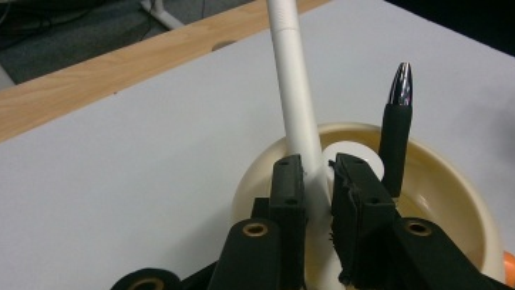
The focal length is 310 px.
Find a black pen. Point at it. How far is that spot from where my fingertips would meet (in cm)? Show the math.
Where the fingertips would meet: pixel (315, 191), depth ≈ 11.4 cm
Black pen: pixel (399, 107), depth ≈ 12.1 cm
Forward = object depth - fingertip depth = 12.1 - 11.4 = 0.7 cm
Right of the fingertips ≈ 3.4 cm
Down from the fingertips ≈ -3.3 cm
Distance = √(forward² + right² + down²) = √(0.7² + 3.4² + (-3.3)²) = 4.8 cm
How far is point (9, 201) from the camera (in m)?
0.204
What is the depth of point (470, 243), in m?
0.115
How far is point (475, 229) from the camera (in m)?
0.114
